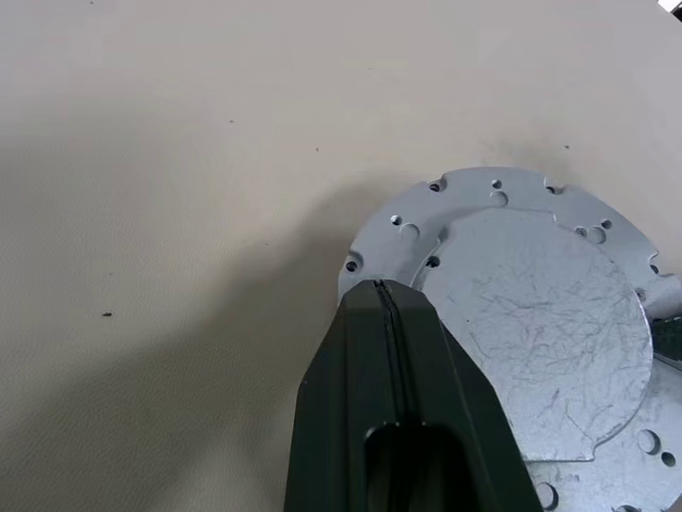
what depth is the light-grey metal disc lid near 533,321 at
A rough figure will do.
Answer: 9 centimeters
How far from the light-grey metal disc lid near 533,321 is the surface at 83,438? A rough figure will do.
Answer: 10 centimeters
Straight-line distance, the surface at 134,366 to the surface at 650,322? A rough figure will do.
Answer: 12 centimeters
